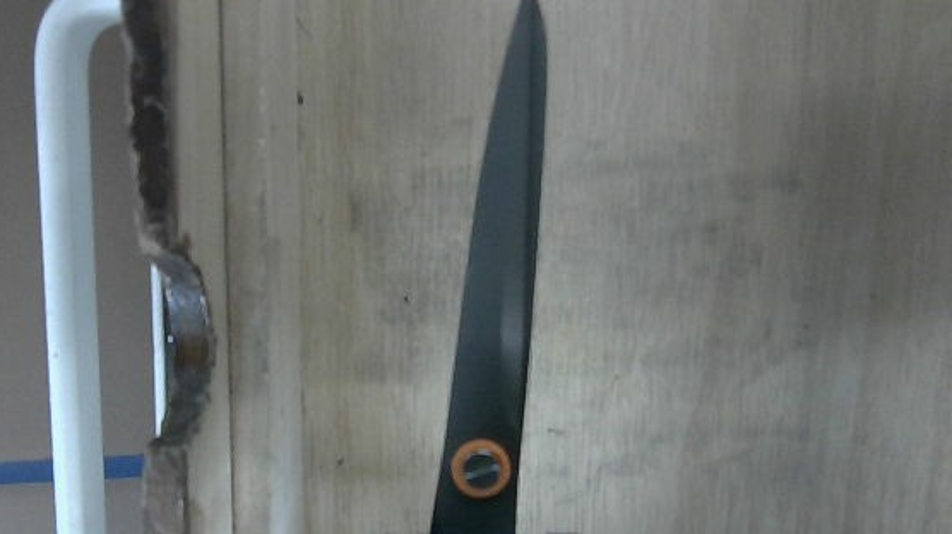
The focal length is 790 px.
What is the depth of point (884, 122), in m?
0.211
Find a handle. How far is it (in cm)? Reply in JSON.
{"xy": [86, 9], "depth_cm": 17.8}
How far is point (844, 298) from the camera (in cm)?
21.6
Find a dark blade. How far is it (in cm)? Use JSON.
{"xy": [475, 526], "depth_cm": 13.7}
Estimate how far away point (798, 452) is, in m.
0.222
